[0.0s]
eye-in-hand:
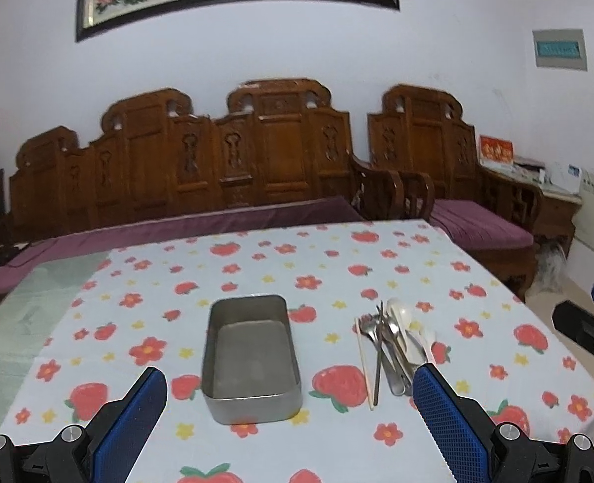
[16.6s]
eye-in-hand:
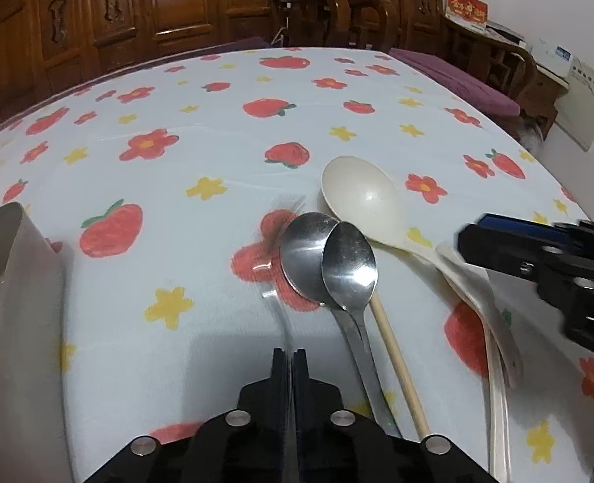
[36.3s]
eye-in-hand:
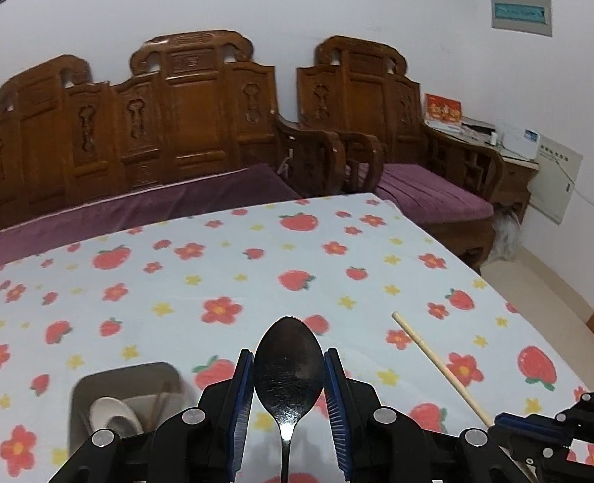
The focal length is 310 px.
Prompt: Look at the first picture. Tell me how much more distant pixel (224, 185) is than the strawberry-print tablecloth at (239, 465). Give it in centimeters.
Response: 120.9

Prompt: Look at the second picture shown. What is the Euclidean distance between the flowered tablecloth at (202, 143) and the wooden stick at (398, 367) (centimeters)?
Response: 22.8

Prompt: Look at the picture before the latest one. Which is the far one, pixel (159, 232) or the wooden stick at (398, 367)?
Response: pixel (159, 232)

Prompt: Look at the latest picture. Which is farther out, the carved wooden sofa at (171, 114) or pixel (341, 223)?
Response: carved wooden sofa at (171, 114)

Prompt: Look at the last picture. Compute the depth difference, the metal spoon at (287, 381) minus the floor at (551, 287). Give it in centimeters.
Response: -119.6

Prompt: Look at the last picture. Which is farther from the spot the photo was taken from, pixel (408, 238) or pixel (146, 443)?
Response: pixel (408, 238)

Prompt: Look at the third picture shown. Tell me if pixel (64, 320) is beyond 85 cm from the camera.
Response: No.

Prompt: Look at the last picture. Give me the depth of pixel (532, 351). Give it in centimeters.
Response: 34.0

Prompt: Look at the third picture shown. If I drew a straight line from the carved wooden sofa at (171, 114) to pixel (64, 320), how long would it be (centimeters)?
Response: 100.3

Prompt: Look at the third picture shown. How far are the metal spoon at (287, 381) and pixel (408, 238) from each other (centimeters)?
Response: 55.4

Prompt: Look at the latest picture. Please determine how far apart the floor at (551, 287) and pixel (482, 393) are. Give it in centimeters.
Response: 161.3

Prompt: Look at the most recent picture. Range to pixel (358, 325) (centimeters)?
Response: 38.9

